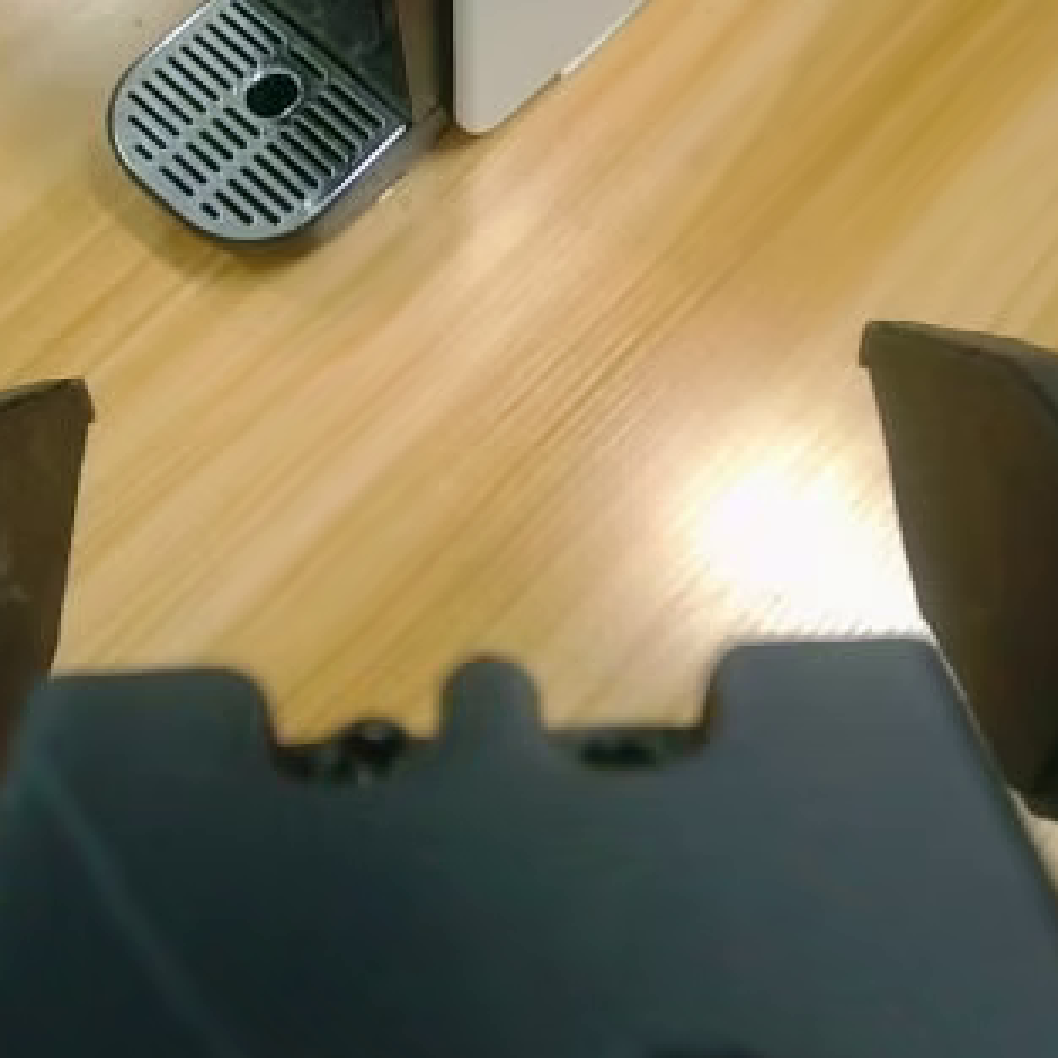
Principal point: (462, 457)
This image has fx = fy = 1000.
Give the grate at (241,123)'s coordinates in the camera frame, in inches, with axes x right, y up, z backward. -2.8, 4.3, -12.9
